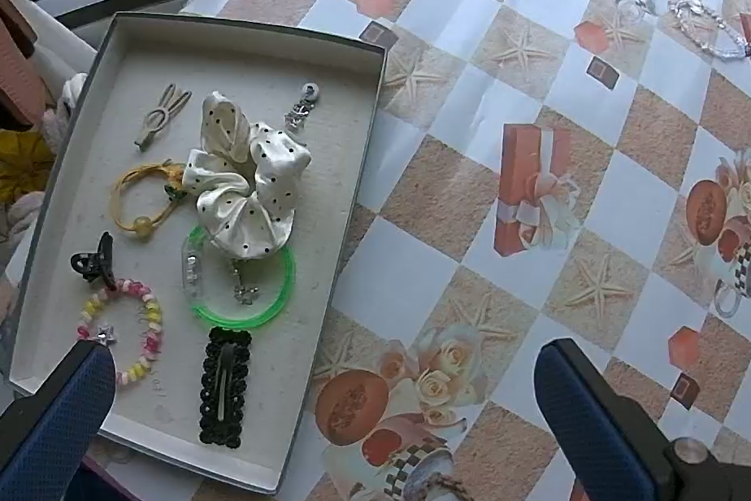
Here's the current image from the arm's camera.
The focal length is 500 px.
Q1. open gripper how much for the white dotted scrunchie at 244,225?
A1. ~2.9 inches

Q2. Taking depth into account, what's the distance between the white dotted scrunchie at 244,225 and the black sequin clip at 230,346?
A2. ~3.1 inches

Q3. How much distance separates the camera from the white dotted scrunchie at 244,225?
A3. ~11.9 inches

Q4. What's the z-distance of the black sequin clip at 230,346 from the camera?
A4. ~12.0 inches

